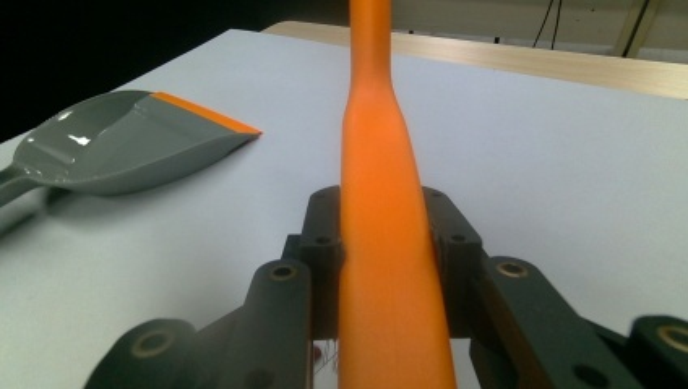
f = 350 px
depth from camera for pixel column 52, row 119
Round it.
~13 inches
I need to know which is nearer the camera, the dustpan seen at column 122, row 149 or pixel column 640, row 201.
pixel column 640, row 201
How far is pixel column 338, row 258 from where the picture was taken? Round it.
~3 inches
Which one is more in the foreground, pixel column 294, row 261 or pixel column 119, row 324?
pixel column 294, row 261
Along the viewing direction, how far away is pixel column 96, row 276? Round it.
~9 inches
